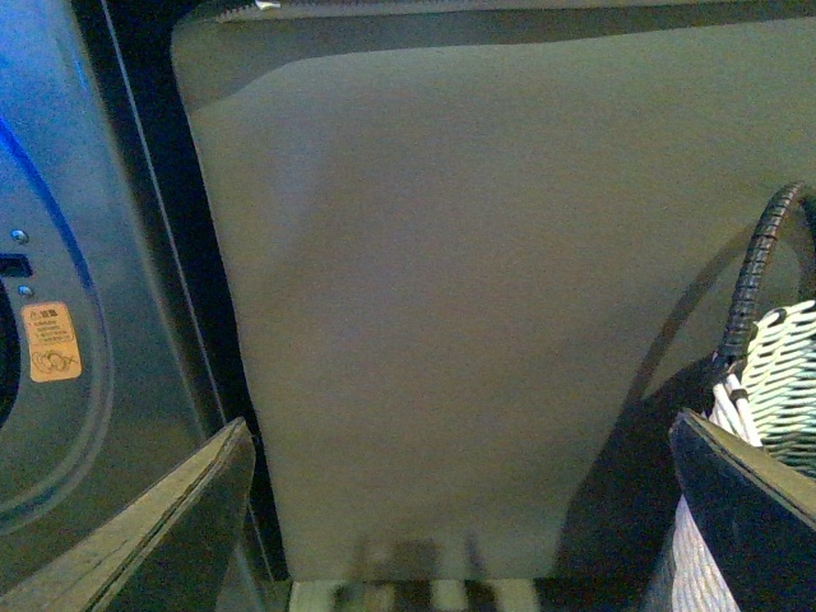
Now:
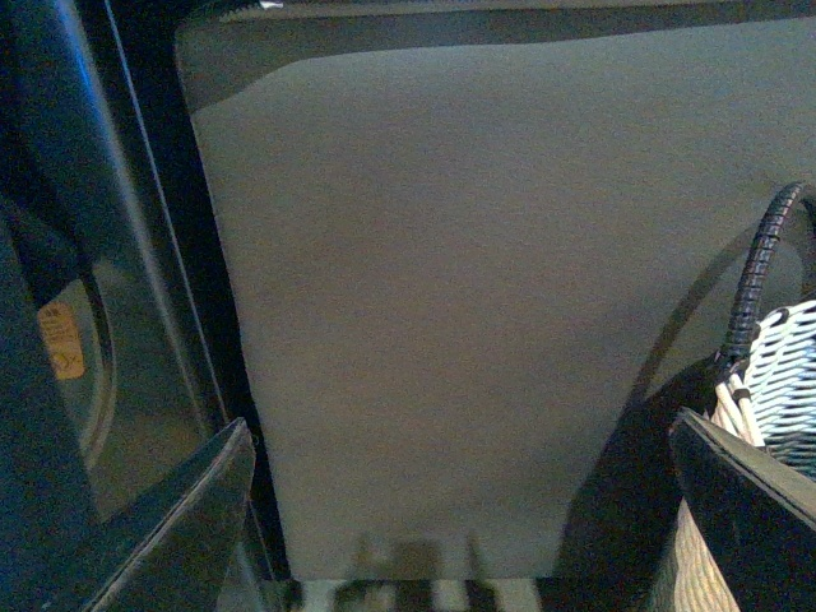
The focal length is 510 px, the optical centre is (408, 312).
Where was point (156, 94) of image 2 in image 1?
[153, 94]
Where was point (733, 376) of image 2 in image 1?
[731, 377]
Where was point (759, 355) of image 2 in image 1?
[756, 355]
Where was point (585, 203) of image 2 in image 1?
[586, 203]
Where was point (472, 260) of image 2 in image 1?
[472, 260]
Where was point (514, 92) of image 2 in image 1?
[514, 92]
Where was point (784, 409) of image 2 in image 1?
[782, 409]
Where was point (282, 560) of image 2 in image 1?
[281, 561]
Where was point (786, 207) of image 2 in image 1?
[783, 207]
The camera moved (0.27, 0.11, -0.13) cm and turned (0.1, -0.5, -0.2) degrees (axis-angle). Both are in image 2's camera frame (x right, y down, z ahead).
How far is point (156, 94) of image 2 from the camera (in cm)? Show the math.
Match in image 1: (153, 94)
Lens distortion: small
Corrected for the turn = (153, 94) rotated by (-0.1, 0.5, 0.2) degrees = (159, 95)
Shift in x = 159 - 156 = 3 px, too small to triangulate
Estimated depth ≈ 29.1 cm
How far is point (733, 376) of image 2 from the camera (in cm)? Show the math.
Match in image 1: (731, 377)
Lens distortion: small
Corrected for the turn = (731, 377) rotated by (-0.1, 0.5, 0.2) degrees = (737, 379)
Shift in x = 737 - 733 = 4 px, too small to triangulate
Estimated depth ≈ 24.9 cm
